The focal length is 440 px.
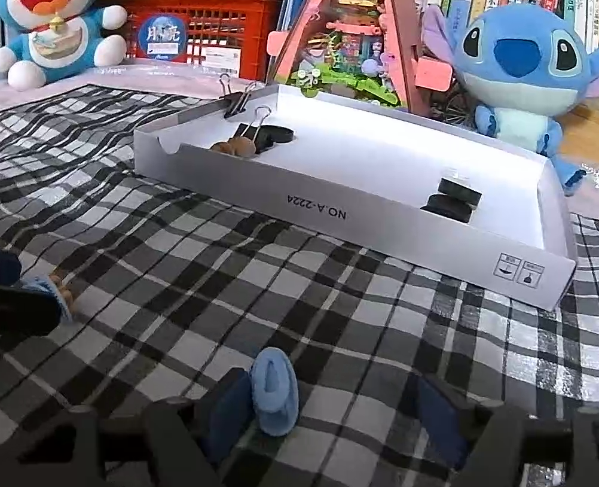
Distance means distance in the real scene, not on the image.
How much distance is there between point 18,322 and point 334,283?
151 millimetres

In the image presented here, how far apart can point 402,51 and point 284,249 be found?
0.292 meters

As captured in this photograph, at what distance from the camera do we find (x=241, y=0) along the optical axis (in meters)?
0.551

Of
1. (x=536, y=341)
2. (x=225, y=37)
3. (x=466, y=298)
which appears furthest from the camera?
(x=225, y=37)

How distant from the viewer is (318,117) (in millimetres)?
459

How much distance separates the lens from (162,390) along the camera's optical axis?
0.525 ft

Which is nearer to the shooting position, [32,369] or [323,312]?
[32,369]

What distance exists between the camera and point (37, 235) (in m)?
0.235

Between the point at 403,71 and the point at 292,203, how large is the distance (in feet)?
0.837

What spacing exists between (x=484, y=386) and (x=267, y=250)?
133 mm

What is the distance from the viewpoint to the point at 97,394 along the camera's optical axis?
0.510 ft

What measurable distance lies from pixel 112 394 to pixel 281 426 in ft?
0.225

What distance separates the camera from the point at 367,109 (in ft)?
1.458

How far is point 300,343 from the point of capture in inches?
7.46

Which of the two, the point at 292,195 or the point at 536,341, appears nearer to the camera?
the point at 536,341

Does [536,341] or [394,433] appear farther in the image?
[536,341]

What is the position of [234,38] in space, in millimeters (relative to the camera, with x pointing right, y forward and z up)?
(-97, 587, 293)

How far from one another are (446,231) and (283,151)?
0.187 metres

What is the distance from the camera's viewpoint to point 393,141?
42.6 cm

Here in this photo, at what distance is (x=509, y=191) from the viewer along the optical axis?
0.367 m

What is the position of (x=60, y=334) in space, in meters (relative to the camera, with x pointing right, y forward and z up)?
(-0.109, 0.178, -0.039)

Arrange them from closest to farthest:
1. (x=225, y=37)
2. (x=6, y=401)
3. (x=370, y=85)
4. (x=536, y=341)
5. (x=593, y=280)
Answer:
1. (x=6, y=401)
2. (x=536, y=341)
3. (x=593, y=280)
4. (x=370, y=85)
5. (x=225, y=37)

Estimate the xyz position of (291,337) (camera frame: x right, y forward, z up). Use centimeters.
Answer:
(-0.4, 19.1, -4.1)
